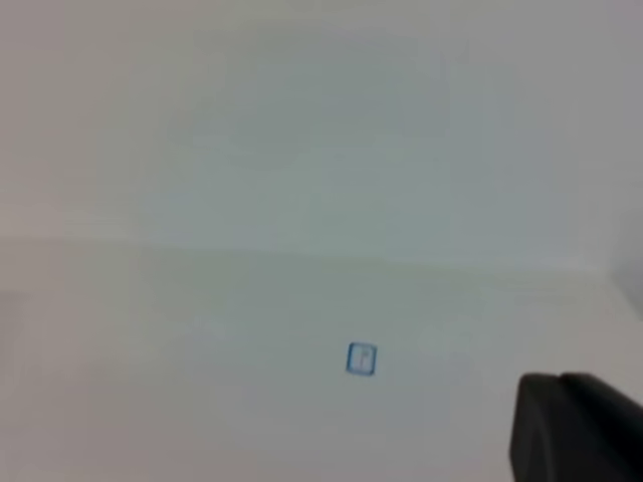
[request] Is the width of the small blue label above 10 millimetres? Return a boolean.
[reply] True
